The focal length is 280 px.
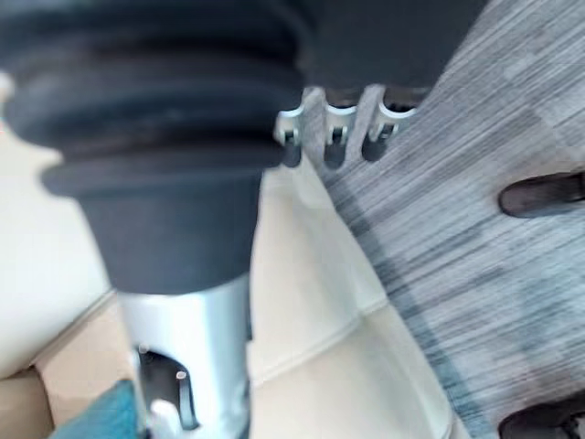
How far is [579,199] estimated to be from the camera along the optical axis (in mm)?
397

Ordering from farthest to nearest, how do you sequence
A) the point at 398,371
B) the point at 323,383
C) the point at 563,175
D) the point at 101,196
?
the point at 563,175 → the point at 398,371 → the point at 323,383 → the point at 101,196

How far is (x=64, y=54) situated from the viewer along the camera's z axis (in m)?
0.039

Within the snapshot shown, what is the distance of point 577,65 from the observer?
1.347ft

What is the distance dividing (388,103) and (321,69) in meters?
0.064

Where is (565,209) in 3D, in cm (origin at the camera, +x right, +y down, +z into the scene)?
(42.4, -3.0, 41.1)

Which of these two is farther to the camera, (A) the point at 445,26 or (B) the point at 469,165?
(B) the point at 469,165

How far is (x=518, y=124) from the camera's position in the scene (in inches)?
17.71

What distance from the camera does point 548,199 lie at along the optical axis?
41.5cm

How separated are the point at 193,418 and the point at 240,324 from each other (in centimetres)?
2.1

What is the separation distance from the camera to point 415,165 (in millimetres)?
525

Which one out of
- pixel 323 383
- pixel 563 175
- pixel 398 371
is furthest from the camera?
pixel 563 175

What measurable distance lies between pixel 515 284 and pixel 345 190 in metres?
0.336

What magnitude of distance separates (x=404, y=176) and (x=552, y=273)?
0.915 ft

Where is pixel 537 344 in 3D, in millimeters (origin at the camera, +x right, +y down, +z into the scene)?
(407, 186, 439)

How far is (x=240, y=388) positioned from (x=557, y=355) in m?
0.594

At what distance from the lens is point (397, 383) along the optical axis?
274 mm

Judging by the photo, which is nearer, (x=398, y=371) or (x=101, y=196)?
(x=101, y=196)

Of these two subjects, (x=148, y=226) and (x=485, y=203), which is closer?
(x=148, y=226)

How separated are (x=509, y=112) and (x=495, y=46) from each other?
121mm

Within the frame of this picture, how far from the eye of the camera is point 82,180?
4.5cm

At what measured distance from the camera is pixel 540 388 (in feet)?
1.422

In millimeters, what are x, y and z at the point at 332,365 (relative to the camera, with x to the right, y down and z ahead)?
(42, 120, 244)
